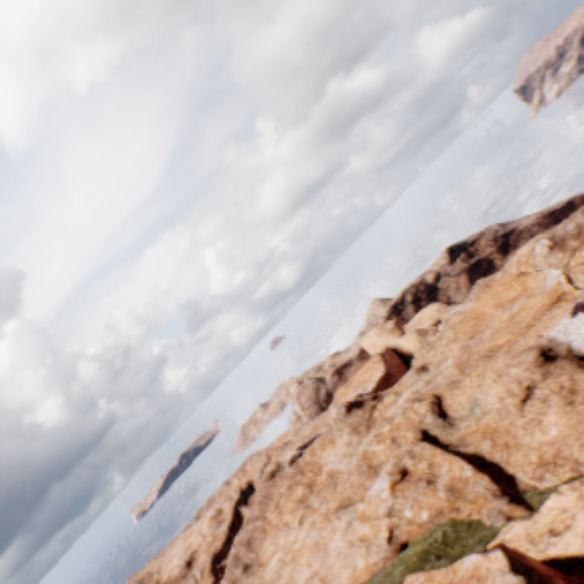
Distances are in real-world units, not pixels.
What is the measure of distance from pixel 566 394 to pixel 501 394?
16.6 feet

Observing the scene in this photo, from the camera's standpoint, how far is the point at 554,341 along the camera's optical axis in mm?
41092

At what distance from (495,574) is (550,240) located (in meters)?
55.9

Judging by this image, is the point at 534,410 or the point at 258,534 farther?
the point at 258,534

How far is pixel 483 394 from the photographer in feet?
145

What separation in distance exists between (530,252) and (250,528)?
41664 millimetres

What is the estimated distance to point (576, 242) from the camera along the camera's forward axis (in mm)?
71406

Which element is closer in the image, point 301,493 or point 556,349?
point 556,349

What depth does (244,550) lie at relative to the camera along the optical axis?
56.3 meters

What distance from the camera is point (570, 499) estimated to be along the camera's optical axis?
27.0 m

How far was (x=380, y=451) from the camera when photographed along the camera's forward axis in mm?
46834

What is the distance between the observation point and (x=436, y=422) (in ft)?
150

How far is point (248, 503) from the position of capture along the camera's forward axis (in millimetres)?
77765

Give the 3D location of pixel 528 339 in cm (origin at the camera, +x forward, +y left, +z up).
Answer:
(4304, -1359, -298)

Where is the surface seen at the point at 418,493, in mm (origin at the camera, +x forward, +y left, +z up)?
(39613, -6829, -11726)

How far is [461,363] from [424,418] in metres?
8.04

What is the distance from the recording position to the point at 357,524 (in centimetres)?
4217

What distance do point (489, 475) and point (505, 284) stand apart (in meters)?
23.8

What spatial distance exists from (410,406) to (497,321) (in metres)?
10.8

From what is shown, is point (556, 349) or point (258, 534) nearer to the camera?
point (556, 349)

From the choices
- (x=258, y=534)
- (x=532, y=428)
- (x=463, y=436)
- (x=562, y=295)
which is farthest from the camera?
(x=258, y=534)

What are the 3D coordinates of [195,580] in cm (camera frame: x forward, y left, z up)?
(6809, 1062, -3098)

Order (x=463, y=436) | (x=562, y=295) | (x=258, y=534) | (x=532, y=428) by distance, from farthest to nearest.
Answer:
(x=258, y=534)
(x=562, y=295)
(x=463, y=436)
(x=532, y=428)
